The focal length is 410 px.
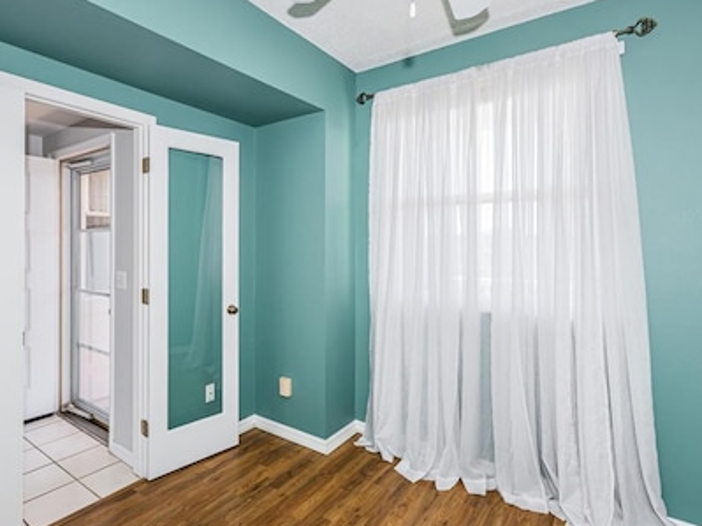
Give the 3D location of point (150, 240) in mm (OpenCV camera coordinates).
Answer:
(-1283, -150, 2466)

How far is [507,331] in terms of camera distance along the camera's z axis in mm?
2534

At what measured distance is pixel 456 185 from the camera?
2.72 metres

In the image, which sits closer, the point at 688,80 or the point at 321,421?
the point at 688,80

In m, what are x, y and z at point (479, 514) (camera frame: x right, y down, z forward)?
(0.67, 1.36, 2.40)

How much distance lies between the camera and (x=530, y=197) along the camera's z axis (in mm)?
2475

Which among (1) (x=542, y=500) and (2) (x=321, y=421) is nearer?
(1) (x=542, y=500)

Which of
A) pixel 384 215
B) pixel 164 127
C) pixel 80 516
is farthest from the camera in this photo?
pixel 384 215

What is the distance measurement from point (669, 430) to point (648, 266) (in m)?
0.82

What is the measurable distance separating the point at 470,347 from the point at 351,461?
1.14m

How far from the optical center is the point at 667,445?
2.30 m

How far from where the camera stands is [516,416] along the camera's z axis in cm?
250

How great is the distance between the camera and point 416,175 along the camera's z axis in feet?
9.33

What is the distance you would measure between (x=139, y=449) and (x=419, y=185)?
2.49 m

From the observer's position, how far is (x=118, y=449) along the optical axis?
8.87 feet

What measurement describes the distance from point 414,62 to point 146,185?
203 cm

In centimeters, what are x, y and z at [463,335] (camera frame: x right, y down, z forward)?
(67, 44, 267)

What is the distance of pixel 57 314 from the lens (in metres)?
3.39

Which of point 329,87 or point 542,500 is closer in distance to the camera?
point 542,500

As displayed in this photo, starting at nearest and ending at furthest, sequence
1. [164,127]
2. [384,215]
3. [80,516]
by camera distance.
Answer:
[80,516]
[164,127]
[384,215]

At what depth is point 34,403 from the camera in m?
3.19

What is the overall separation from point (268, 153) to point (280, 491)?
2372mm

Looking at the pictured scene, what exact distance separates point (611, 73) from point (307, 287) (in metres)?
2.20
